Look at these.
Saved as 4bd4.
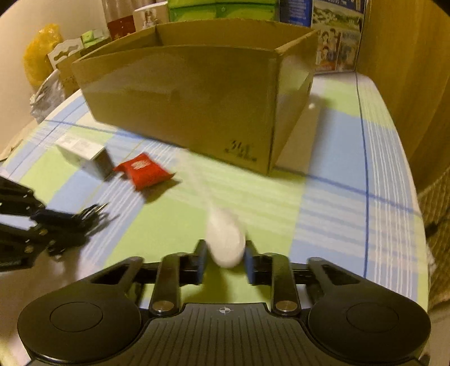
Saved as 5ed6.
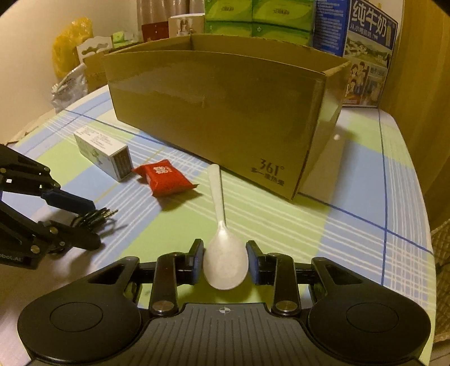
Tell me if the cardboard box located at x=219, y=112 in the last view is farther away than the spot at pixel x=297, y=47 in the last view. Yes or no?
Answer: no
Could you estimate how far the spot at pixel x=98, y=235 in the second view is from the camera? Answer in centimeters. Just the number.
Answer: 17
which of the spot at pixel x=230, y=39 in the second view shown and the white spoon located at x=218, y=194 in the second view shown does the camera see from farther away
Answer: spot at pixel x=230, y=39 in the second view shown
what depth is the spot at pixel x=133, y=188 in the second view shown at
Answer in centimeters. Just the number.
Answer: 22
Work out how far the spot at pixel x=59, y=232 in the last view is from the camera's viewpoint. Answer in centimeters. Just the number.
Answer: 13
